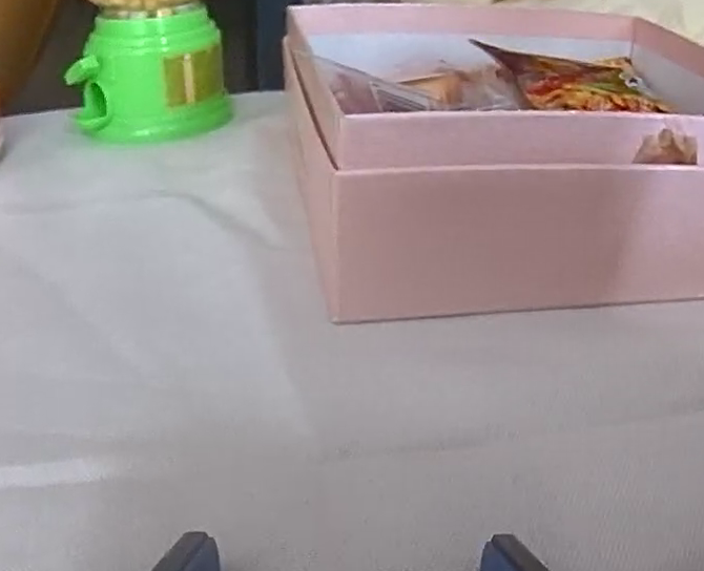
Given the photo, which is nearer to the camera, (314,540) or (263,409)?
(314,540)

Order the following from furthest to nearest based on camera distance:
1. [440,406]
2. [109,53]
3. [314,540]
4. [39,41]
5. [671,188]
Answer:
[39,41] → [109,53] → [671,188] → [440,406] → [314,540]

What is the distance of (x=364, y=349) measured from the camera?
236mm

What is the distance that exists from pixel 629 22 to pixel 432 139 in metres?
0.258

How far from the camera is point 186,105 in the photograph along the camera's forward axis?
16.04 inches

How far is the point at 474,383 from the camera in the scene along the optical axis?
222 millimetres

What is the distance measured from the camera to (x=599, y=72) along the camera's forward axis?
32.8 centimetres

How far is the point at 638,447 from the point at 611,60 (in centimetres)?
28.9

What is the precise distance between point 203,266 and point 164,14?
0.595ft

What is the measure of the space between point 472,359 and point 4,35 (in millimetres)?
1486

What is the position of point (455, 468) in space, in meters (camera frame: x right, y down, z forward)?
(0.026, 0.045, 0.191)

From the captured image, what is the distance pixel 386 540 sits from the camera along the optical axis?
0.560ft

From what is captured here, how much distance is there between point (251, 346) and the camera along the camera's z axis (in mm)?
237

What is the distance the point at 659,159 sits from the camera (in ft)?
0.774

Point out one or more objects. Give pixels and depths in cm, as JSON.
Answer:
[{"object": "pink open box", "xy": [576, 233], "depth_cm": 24.4}, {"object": "green candy dispenser", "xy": [150, 13], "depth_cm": 39.1}]

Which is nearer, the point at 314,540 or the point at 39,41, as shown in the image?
the point at 314,540

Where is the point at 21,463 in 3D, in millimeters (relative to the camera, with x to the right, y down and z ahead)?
(-87, 45, 189)

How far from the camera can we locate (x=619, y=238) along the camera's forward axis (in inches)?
9.74
